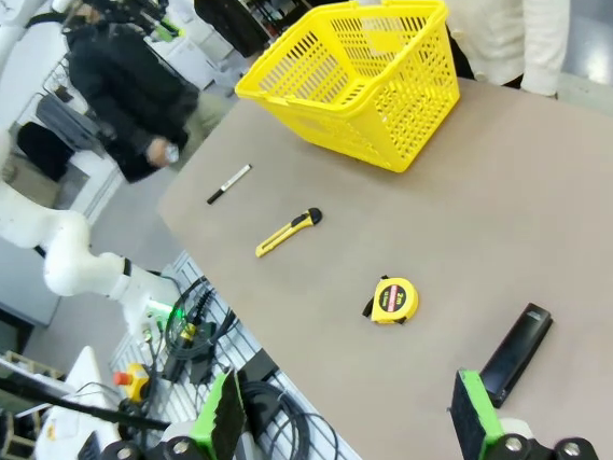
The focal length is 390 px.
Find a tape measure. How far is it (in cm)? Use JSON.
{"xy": [392, 303], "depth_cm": 50.0}
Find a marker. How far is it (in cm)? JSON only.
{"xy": [230, 183], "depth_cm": 87.7}
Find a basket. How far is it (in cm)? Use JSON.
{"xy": [345, 86], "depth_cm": 79.4}
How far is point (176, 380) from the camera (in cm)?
88.7
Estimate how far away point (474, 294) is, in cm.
46.9
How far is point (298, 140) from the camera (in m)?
0.818
